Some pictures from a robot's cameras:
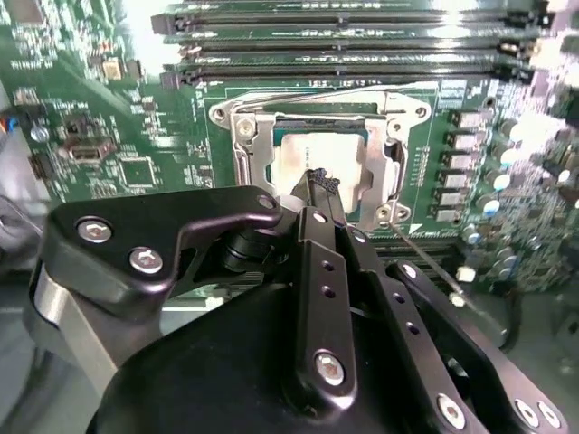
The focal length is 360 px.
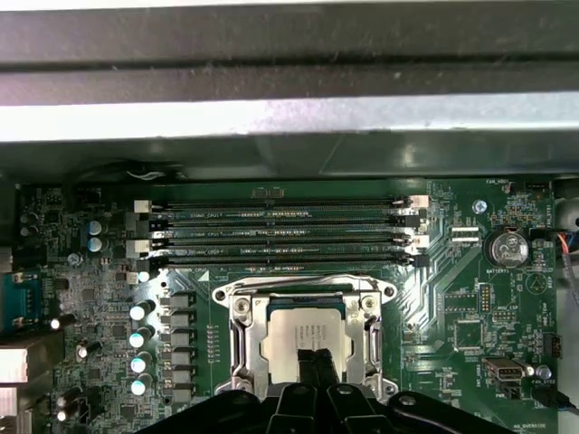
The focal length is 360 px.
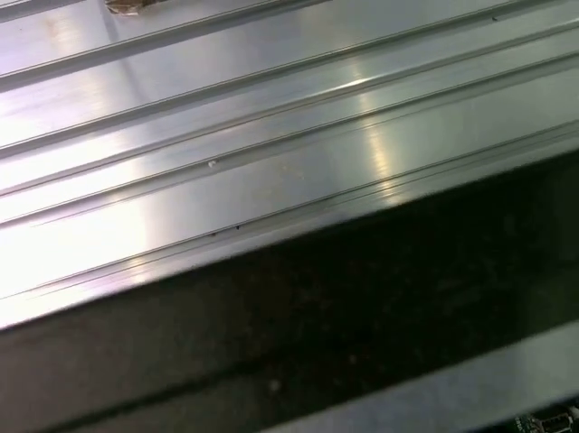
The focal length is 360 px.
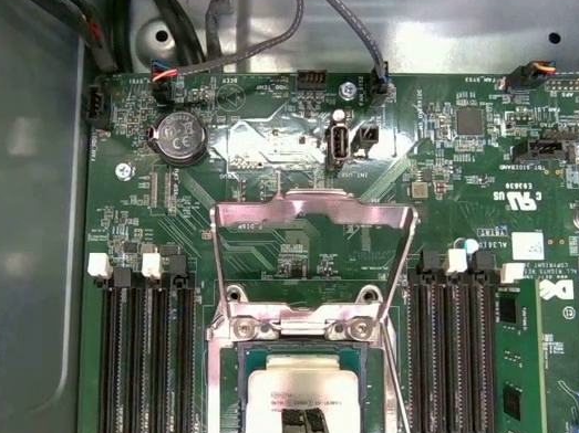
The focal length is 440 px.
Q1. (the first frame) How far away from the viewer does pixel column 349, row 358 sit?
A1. 6.7 centimeters.

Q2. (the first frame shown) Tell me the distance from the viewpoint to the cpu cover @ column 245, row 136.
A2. 16.6 centimeters.

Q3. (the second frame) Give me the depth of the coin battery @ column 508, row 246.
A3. 19.6 centimeters.

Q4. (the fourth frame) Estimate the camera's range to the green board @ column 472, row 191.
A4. 18.8 centimeters.

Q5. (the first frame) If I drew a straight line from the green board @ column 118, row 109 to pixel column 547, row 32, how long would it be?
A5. 18.2 centimeters.

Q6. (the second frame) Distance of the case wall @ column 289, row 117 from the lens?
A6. 5.2 centimeters.

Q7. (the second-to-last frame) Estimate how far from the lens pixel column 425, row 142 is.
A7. 21.2 centimeters.

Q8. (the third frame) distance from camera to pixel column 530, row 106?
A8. 21.4 centimeters.

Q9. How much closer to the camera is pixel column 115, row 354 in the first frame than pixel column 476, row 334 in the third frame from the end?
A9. 13.9 centimeters.

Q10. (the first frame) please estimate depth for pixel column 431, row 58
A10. 15.3 centimeters.

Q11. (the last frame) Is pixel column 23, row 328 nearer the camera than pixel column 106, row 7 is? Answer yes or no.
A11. Yes.

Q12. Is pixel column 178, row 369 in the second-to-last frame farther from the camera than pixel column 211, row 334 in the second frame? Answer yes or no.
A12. No.

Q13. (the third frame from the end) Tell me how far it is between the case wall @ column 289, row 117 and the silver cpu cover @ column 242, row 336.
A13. 16.7 centimeters.

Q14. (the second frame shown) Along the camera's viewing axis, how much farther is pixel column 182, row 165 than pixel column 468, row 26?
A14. 12.4 centimeters.

